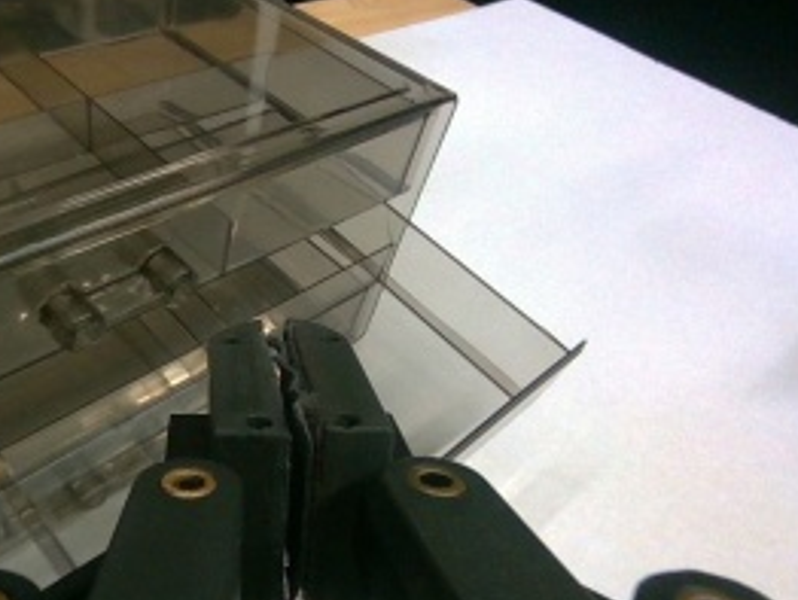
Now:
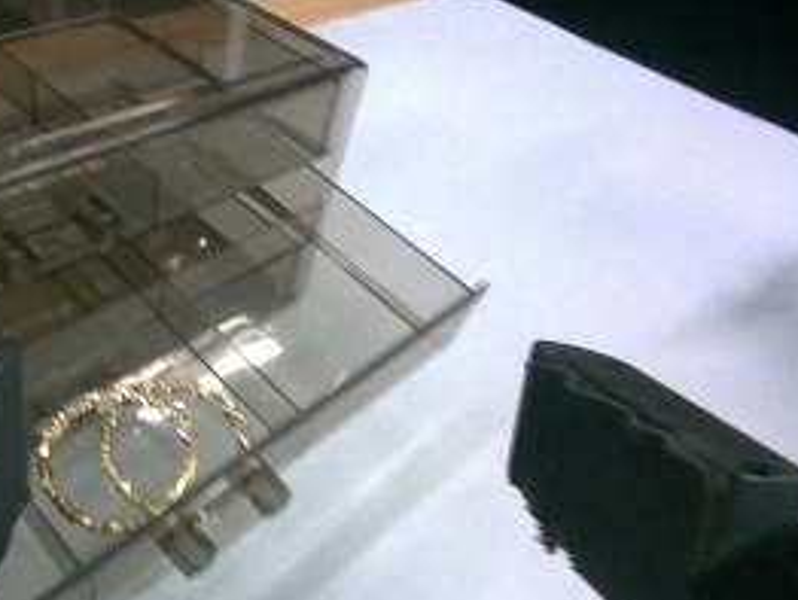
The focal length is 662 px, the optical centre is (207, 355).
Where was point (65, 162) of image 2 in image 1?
[141, 214]
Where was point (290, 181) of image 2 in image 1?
[365, 220]
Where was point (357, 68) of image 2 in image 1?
[449, 101]
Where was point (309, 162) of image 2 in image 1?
[385, 200]
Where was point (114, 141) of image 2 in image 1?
[191, 187]
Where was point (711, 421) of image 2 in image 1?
on the gripper
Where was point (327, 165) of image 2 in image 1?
[402, 202]
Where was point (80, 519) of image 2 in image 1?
hidden
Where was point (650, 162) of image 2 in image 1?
[723, 191]
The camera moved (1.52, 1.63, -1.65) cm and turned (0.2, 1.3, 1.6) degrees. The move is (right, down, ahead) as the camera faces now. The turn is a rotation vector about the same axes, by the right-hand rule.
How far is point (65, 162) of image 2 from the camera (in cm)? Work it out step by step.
Match in image 1: (141, 214)
Lens distortion: small
With the camera's turn undone = (141, 214) rotated by (-0.2, -1.3, -1.6) degrees = (122, 218)
Parallax in x = 122 - 65 = 57 px
Pixels from centre = 122 - 207 = -85 px
Depth = (focal length * move right - pixels from centre * move ahead) / parallax = (662 * 1.52 - (-85) * (-1.65)) / 57 = (1006.24 - 140.25) / 57 = 865.99 / 57 = 15.2 cm
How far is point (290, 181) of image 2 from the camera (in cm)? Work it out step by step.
Match in image 1: (365, 220)
Lens distortion: small
With the camera's turn undone = (365, 220) rotated by (-0.2, -1.3, -1.6) degrees = (345, 219)
Parallax in x = 345 - 290 = 55 px
Pixels from centre = 345 - 207 = 138 px
Depth = (focal length * move right - pixels from centre * move ahead) / parallax = (662 * 1.52 - 138 * (-1.65)) / 55 = (1006.24 - (-227.7)) / 55 = 1233.94 / 55 = 22.4 cm
